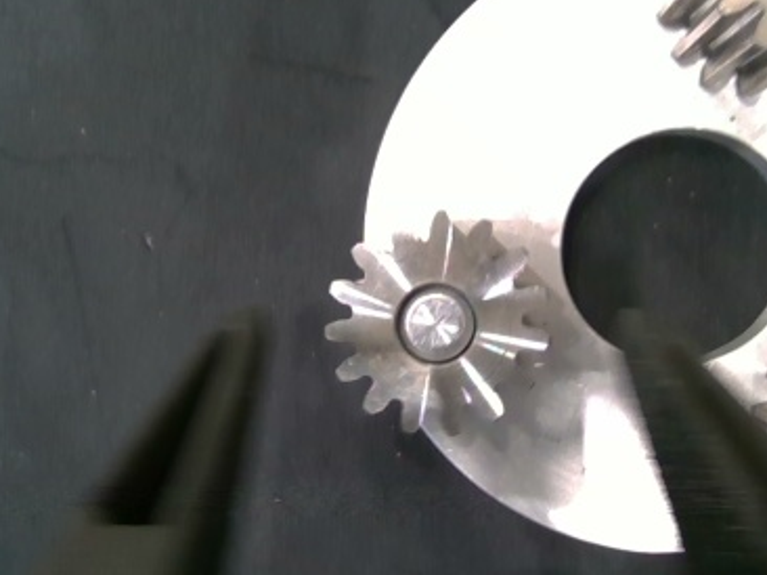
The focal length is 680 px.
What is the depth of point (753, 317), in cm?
15.4
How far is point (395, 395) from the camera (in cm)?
12.0
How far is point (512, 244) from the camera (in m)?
0.15
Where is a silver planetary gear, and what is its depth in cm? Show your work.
Pixel: (439, 334)
Edges: (340, 365), (542, 288)
Size in pixels = √((542 − 340)² + (365 − 288)²) = 216 px
Real size ≈ 3.7 cm
Distance = focal length × real size / size in pixels = 680 × 3.7 / 216 = 11.6 cm
